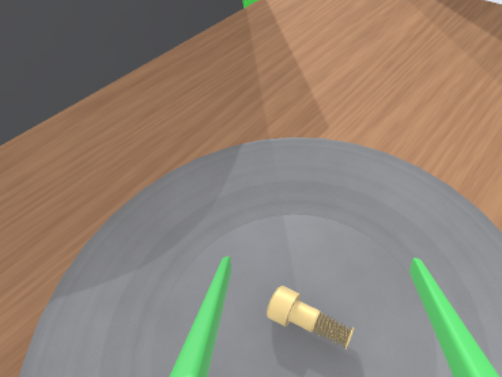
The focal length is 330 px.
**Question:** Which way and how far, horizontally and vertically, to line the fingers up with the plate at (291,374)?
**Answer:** left: 0.010 meters, down: 0.087 meters

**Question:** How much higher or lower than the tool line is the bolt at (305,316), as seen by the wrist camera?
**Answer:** down: 0.063 meters

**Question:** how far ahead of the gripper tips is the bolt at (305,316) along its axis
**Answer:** around 0.031 meters

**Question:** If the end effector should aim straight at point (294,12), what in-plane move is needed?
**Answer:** left: 0.009 meters, up: 0.067 meters

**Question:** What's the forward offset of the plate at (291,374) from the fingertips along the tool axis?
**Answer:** around 0.015 meters

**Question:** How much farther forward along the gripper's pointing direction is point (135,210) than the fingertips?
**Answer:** around 0.094 meters

